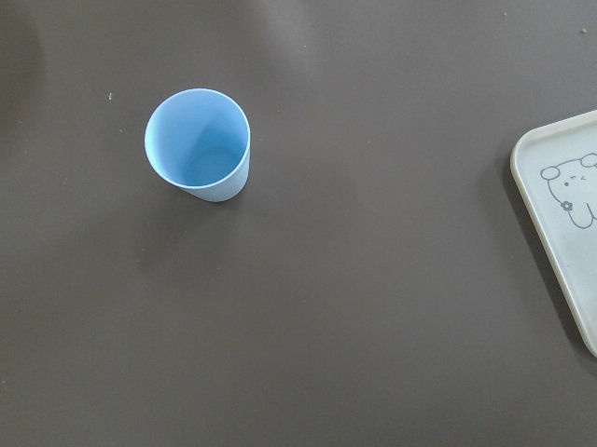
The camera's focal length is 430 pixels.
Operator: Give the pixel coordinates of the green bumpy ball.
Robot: No green bumpy ball in view, so I can't say.
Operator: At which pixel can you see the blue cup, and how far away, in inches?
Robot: (198, 143), 15.1 in
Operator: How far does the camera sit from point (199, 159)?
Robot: ~15.5 in
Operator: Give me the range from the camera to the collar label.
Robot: I'd need a view that shows the collar label, and this one doesn't.
